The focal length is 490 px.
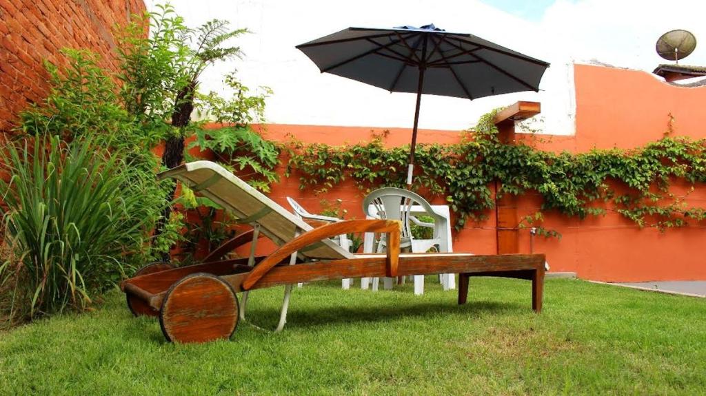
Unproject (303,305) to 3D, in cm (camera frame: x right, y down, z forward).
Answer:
(-34, 73, 337)

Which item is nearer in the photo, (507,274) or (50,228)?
(50,228)

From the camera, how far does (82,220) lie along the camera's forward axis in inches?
106

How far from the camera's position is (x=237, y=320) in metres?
2.30

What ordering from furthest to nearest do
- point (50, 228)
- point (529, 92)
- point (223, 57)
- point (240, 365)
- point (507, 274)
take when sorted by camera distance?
point (529, 92), point (223, 57), point (507, 274), point (50, 228), point (240, 365)

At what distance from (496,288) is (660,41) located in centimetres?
1002

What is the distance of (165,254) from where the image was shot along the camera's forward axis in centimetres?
488

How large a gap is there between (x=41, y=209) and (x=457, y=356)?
2169 mm

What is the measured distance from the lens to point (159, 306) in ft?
7.22

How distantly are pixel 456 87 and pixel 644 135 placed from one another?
11.5 feet

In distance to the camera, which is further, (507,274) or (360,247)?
(360,247)

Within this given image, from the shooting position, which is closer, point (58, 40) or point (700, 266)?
point (58, 40)

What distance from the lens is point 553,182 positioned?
684 centimetres

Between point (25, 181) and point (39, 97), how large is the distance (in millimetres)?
1131

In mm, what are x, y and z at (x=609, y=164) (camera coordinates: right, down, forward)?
(3592, -464, 6922)

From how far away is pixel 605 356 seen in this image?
2160 mm

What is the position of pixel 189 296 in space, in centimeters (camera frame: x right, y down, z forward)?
(-71, 43, 216)

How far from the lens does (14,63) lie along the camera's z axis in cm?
312

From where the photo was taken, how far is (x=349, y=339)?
7.72 ft

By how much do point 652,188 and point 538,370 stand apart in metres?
6.33

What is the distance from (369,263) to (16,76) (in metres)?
2.55

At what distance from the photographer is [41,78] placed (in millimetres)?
3504

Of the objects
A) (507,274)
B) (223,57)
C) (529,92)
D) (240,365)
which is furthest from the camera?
(529,92)
